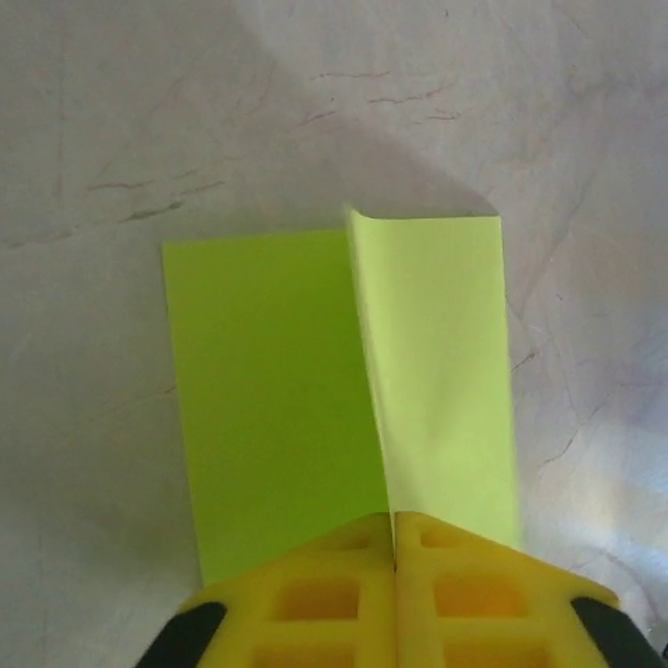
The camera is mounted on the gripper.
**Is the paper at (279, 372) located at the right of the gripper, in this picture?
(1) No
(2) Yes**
(1) No

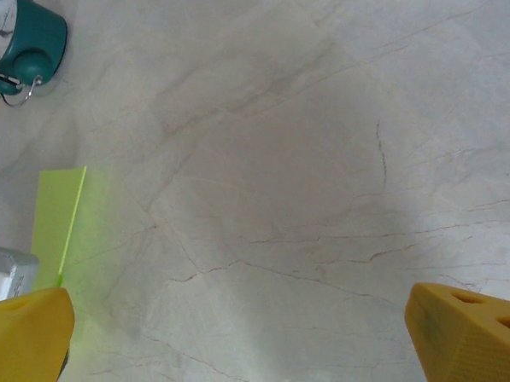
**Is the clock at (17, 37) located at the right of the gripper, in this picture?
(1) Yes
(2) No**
(2) No

